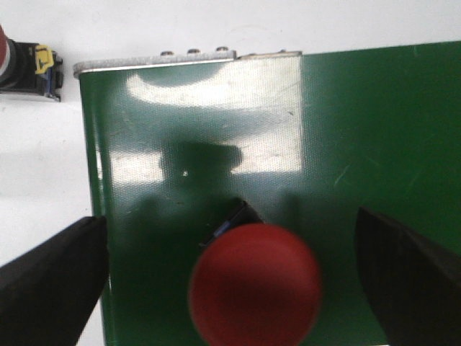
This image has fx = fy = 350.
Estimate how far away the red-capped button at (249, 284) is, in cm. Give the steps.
Actual span ≈ 4.4 cm
Edges: (190, 284), (320, 284)
Span in the image = 320 − 190 = 130 px
Distance from the camera = focal length × actual span ÷ span in the image = 350 × 4.4 ÷ 130 = 11.8 cm
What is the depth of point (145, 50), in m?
0.242
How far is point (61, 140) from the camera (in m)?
0.238
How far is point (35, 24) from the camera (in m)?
0.236
